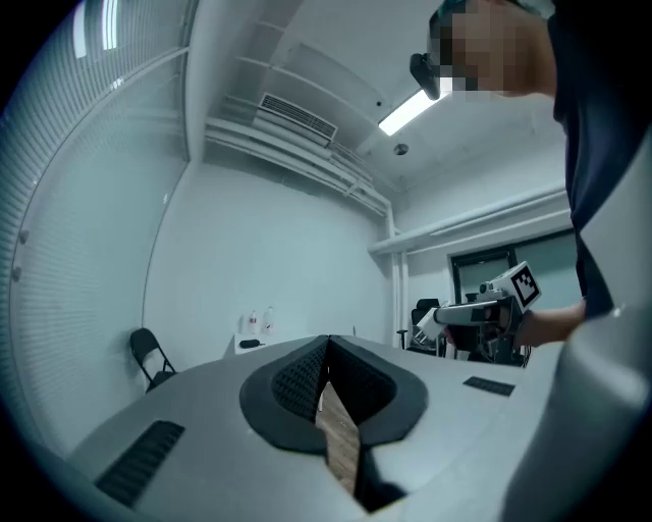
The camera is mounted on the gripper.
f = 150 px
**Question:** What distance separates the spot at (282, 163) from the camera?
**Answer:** approximately 175.9 centimetres

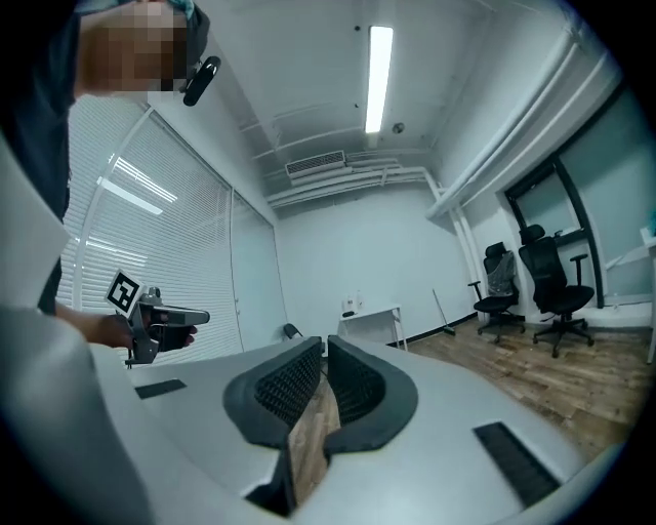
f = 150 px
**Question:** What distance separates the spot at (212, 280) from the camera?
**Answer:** approximately 105.3 centimetres

